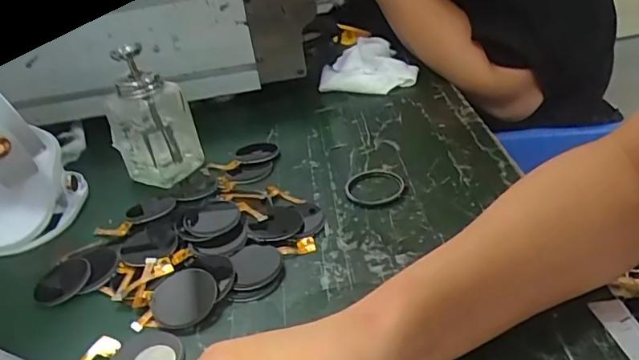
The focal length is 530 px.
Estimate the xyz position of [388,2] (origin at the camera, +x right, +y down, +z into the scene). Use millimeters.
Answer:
(80, -207, 620)

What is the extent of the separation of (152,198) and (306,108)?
0.597ft

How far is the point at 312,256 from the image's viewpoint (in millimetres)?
362

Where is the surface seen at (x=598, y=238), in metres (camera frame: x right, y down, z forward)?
(0.152, 0.032, 0.290)

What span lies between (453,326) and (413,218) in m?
0.145

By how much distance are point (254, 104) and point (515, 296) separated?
1.175 feet

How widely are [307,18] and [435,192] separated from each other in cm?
25.8

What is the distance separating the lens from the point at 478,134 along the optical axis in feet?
1.540

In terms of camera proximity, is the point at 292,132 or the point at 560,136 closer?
the point at 292,132

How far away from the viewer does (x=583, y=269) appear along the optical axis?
290mm

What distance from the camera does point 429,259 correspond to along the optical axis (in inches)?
10.36

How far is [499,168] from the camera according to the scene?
42.0 centimetres

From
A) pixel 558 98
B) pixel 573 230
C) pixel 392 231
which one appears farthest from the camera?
pixel 558 98

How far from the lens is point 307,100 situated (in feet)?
1.838

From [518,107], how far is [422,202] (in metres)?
0.223

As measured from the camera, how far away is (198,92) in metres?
0.546

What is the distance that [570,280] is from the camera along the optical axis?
0.945 ft

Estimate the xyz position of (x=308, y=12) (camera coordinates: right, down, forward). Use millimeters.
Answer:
(-11, -171, 545)

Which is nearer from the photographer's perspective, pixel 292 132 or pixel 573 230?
pixel 573 230

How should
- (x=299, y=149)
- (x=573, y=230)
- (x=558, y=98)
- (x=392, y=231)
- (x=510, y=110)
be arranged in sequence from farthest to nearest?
(x=558, y=98)
(x=510, y=110)
(x=299, y=149)
(x=392, y=231)
(x=573, y=230)

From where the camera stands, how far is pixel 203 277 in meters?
0.341

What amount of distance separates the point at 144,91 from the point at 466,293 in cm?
30.3

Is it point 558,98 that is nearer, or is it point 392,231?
point 392,231
